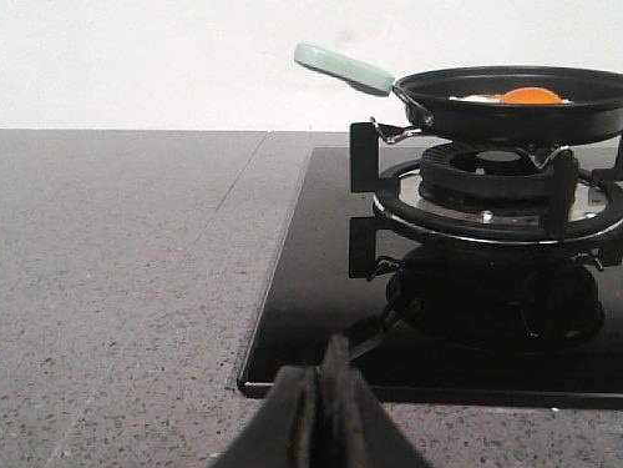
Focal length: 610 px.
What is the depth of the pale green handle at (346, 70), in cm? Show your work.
True size ≈ 6.2 cm
Edges: (294, 52), (392, 86)
Size in the image = √((392 − 294)² + (86 − 52)²) = 104 px
Depth = focal length × true size ÷ size in the image = 610 × 6.2 ÷ 104 = 36.4 cm
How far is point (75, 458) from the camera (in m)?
0.220
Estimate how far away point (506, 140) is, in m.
0.352
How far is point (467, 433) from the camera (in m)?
0.230
